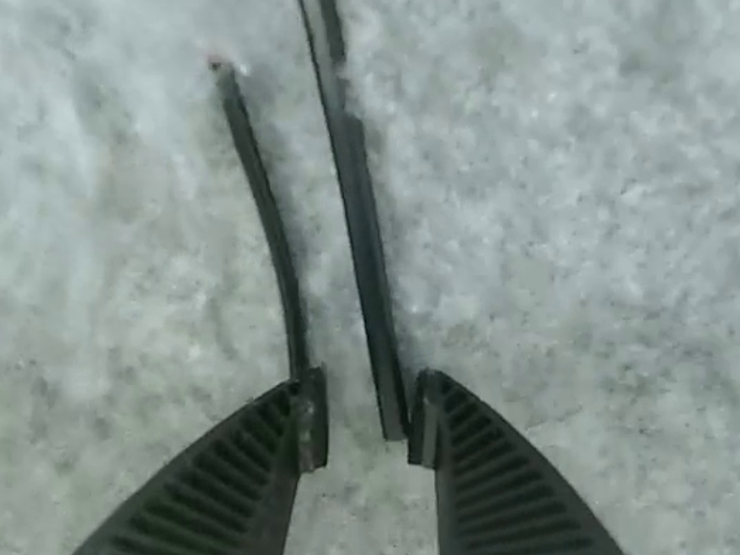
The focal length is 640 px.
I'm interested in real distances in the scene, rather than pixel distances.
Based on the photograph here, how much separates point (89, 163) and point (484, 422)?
0.271 feet

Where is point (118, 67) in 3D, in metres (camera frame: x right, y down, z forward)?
(-0.041, -0.034, 0.105)

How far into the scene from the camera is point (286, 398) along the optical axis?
0.397ft

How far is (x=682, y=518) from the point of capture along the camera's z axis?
149 mm

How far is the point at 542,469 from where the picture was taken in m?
0.101

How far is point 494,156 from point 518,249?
0.019 metres

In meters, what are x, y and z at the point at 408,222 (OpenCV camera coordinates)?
(0.007, -0.010, 0.118)

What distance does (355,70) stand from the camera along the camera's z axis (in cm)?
10.5

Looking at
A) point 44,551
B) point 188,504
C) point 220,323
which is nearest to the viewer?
point 188,504

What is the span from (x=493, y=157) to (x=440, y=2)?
0.027 m

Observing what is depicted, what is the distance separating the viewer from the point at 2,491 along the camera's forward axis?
0.470ft

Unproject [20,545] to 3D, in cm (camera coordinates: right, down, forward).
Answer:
(-8.3, 6.3, 15.1)

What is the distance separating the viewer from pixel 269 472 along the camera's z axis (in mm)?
100

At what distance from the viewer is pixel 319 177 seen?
112 millimetres

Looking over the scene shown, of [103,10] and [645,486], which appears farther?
[645,486]

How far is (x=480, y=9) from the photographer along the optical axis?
103 millimetres

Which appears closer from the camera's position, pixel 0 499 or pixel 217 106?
pixel 217 106

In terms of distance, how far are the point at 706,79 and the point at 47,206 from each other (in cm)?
11.6

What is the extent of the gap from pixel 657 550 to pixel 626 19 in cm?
11.9

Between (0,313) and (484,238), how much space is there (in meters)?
0.094

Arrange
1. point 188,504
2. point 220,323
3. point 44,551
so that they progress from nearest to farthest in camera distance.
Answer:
point 188,504
point 220,323
point 44,551

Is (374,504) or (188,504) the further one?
(374,504)

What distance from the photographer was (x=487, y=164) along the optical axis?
11.4 cm
